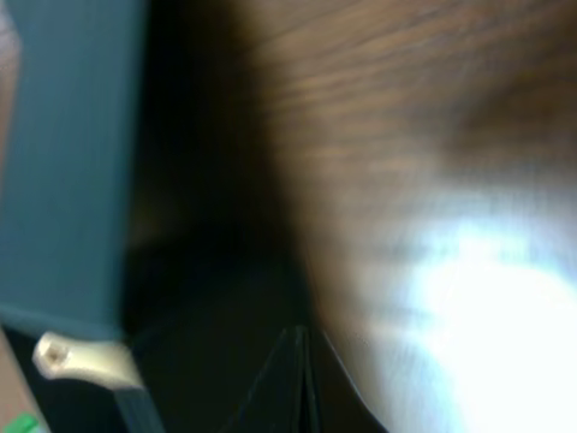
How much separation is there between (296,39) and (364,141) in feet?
0.134

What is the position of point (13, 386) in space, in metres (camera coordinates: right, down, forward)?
(-0.597, 0.370, 0.863)

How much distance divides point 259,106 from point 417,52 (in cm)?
6.4

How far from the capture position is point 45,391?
266 mm

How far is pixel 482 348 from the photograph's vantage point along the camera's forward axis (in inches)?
4.81

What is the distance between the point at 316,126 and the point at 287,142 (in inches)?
0.59

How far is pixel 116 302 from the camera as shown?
126 mm

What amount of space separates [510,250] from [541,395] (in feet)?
0.156

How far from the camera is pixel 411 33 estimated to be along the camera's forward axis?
0.340 ft

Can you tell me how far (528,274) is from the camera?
0.346 ft

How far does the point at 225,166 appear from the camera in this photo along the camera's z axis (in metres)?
0.174

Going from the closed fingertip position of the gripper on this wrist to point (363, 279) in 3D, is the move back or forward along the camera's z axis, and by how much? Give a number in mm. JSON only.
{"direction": "forward", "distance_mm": 50}

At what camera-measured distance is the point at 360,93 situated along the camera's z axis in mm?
120

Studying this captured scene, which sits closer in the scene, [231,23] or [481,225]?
[481,225]

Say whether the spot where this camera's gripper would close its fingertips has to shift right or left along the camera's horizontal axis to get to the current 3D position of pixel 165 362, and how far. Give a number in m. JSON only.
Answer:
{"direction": "left", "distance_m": 0.043}

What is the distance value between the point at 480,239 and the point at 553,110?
0.039 metres

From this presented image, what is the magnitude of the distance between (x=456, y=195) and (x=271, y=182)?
0.240 feet

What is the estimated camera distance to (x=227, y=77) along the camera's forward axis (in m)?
0.154

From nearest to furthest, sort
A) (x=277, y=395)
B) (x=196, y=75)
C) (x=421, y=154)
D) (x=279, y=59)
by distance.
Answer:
(x=277, y=395) → (x=421, y=154) → (x=279, y=59) → (x=196, y=75)

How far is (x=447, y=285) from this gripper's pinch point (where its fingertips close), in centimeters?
5.7

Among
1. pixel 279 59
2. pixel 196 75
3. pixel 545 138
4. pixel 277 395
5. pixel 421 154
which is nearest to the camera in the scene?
pixel 277 395

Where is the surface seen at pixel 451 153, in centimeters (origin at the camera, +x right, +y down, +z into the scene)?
(4.6, -1.8, 10.8)

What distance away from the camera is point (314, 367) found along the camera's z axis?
7.3cm

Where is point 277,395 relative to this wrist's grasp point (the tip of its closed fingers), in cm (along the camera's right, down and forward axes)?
(-0.5, -0.5, -3.1)

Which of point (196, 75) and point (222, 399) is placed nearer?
point (222, 399)

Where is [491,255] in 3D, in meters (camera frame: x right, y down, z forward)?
(0.059, 0.011, 0.110)

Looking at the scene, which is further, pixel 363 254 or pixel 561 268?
pixel 363 254
